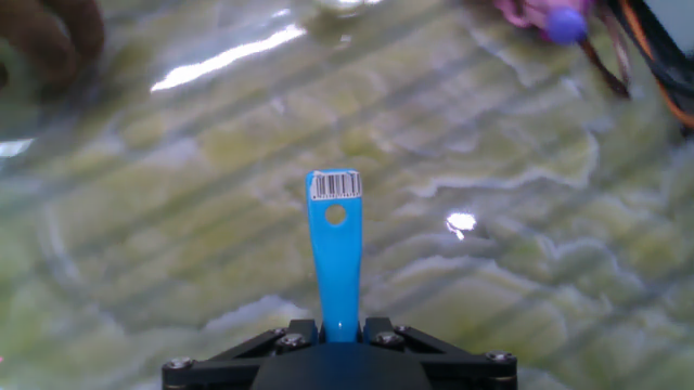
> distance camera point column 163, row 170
In this image, the depth of point column 163, row 170 is roughly 296 mm.
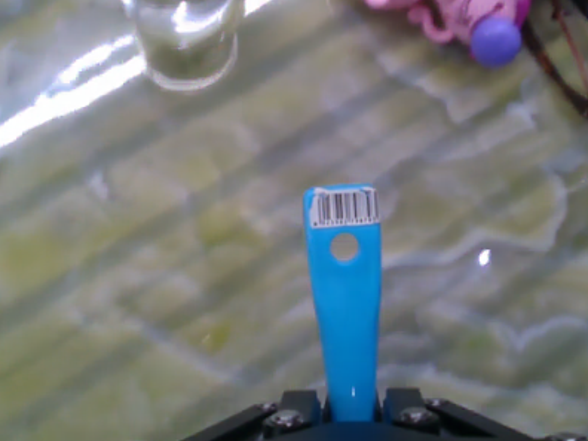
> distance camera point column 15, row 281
In this image, the depth of point column 15, row 281 is roughly 302 mm.
